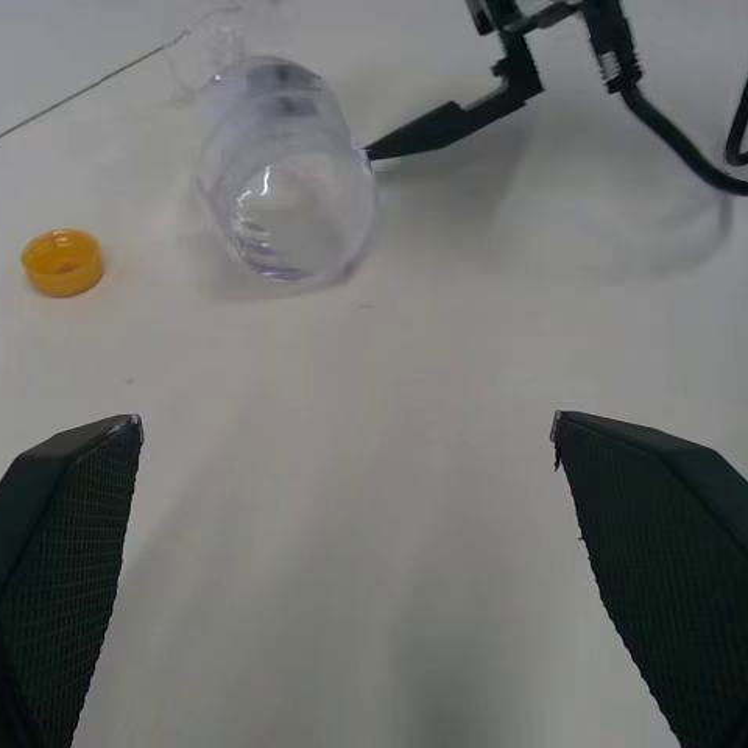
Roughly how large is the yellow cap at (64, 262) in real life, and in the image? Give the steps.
Physical size ≈ 3.0 cm
Edges: (27, 275), (98, 251)
Apparent size = √((98 − 27)² + (275 − 251)²) = 75 px
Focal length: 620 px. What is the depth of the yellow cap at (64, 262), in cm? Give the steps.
Distance from the camera = focal length × physical size ÷ apparent size = 620 × 3.0 ÷ 75 = 24.8 cm
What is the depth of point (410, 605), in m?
0.18
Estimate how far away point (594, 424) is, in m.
0.09
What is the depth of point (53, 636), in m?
0.07
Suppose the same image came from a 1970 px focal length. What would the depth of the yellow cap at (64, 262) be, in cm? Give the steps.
Distance from the camera = focal length × physical size ÷ apparent size = 1970 × 3.0 ÷ 75 = 78.8 cm
